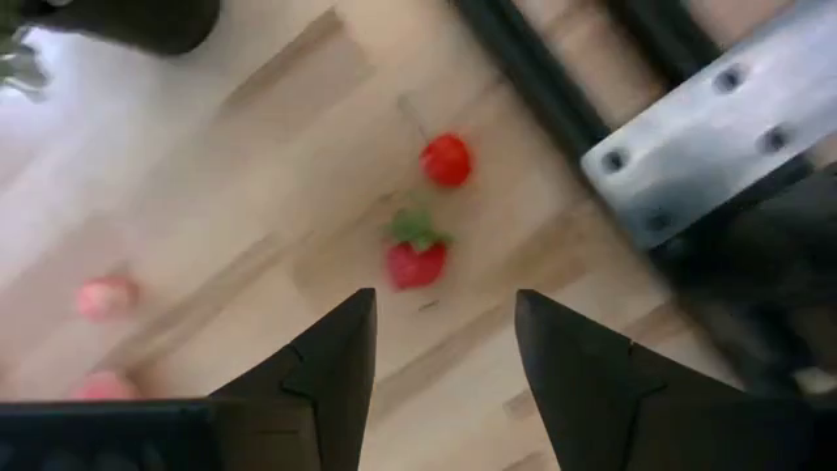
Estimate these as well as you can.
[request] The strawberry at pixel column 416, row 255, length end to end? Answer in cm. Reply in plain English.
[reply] Looks like 3.9 centimeters.
